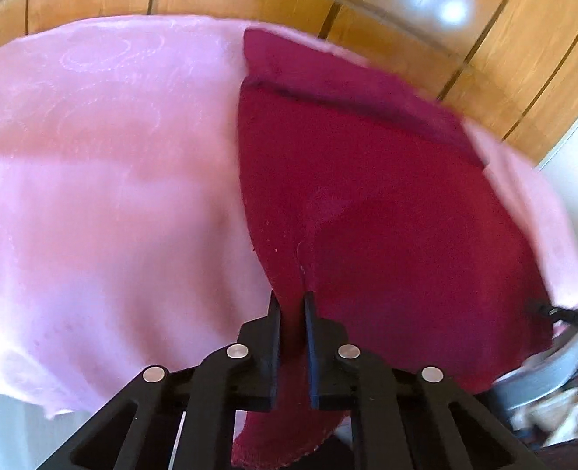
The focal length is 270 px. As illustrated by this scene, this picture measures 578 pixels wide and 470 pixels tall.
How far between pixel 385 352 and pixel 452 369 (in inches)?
2.88

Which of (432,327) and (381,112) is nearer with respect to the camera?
(432,327)

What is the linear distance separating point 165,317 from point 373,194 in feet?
0.62

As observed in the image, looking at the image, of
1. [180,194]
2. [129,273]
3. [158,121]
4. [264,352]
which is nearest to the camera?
[264,352]

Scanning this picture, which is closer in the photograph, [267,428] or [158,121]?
[267,428]

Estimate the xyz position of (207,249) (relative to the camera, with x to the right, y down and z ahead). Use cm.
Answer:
(-4.8, 0.8, 15.3)

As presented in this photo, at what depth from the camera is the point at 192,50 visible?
296 millimetres

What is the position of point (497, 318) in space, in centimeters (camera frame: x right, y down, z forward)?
(21.0, 8.4, 20.5)

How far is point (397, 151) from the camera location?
28.2cm

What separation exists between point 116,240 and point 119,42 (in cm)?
36.1

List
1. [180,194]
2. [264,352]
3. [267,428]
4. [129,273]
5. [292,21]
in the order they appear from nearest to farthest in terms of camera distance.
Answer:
[264,352]
[267,428]
[129,273]
[180,194]
[292,21]

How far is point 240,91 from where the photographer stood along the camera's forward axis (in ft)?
0.84

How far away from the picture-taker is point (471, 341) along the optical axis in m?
0.18

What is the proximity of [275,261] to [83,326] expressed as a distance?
110 millimetres

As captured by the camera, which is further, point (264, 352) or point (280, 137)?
point (280, 137)

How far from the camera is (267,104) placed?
255 millimetres

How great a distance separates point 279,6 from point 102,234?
561 millimetres

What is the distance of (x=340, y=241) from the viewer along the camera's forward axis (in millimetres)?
190

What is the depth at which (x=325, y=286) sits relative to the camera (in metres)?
0.17

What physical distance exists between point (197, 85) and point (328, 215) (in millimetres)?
206

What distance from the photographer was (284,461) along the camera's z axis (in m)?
0.10

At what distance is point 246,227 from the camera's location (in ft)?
0.56

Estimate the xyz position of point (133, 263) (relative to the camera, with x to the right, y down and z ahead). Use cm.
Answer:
(-8.5, 1.5, 13.0)
